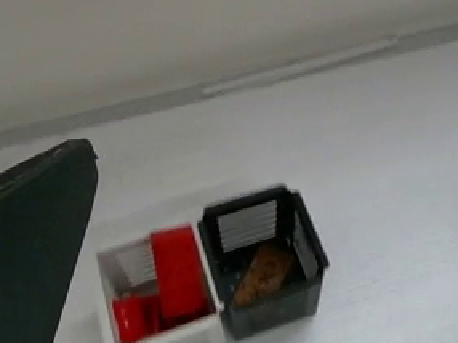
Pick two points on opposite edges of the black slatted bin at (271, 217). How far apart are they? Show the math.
True size ≈ 11.3 cm
Edges: (247, 196), (285, 322)
Apparent size = √((285 - 247)² + (322 - 196)²) = 132 px
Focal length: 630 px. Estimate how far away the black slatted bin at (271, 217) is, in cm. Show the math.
Depth = focal length · true size / apparent size = 630 · 11.3 / 132 = 53.9 cm
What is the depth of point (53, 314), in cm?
12.6
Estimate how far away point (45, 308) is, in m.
0.12
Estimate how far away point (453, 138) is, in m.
0.67
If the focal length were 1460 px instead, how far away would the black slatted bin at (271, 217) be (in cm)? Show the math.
Depth = focal length · true size / apparent size = 1460 · 11.3 / 132 = 125.0 cm
